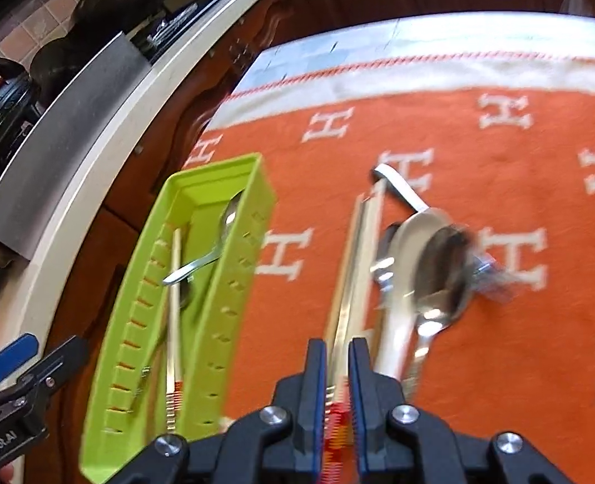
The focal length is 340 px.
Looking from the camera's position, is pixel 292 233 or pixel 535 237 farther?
pixel 292 233

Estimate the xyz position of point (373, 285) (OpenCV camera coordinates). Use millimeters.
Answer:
(50, 29, 222)

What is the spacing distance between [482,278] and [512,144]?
0.412 feet

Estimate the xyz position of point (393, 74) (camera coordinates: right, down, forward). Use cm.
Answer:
(10.2, -19.0, 33.8)

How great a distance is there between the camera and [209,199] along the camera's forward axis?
0.343m

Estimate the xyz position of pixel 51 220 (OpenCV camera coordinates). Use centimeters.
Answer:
(-30.8, -3.1, 34.3)

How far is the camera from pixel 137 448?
23.9 cm

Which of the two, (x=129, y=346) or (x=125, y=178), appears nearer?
(x=129, y=346)

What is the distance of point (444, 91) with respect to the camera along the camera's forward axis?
0.292 metres

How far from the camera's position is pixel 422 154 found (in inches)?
10.35

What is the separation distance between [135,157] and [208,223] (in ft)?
0.634

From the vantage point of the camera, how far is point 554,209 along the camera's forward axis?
18.8cm

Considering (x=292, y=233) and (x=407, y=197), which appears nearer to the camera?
(x=407, y=197)

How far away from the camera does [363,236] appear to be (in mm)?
243

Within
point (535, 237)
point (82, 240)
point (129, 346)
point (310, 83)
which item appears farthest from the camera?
point (310, 83)

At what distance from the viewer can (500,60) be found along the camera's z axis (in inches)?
11.15

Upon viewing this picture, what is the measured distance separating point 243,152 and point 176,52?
10.05 inches

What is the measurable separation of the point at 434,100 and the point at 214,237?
0.817ft

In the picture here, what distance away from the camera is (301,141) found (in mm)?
339

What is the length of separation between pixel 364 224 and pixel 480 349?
0.399ft

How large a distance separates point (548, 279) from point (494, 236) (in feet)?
0.156

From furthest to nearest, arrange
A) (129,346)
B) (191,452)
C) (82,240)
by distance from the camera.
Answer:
(82,240)
(129,346)
(191,452)

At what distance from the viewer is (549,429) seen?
0.127m
